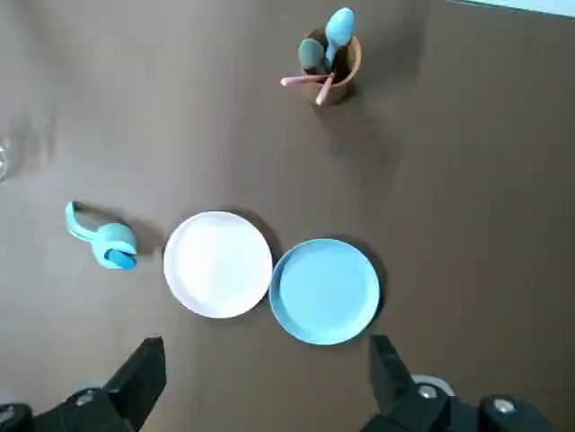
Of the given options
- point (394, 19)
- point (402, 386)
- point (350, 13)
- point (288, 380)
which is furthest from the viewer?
point (288, 380)

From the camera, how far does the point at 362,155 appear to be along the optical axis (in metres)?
0.57

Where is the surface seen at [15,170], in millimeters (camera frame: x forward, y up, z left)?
(605, 82, 479)

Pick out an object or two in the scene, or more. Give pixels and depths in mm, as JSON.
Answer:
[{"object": "white plate", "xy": [217, 264], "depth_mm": 599}]

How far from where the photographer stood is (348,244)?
58.8 centimetres

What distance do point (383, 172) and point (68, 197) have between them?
0.54 metres

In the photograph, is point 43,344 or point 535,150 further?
point 43,344

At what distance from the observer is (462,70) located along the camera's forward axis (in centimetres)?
54.7

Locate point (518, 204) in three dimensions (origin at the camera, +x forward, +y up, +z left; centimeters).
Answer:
(56.5, 2.1, -37.7)

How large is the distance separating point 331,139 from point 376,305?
0.29 m

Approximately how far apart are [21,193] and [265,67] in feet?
1.58

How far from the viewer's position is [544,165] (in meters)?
0.56

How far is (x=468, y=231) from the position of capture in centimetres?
57.5

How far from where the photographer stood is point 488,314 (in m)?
0.59

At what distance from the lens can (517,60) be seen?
540mm

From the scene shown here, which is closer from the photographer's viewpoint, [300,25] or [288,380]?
[300,25]

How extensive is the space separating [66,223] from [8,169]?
0.14 meters

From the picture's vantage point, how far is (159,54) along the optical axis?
569mm
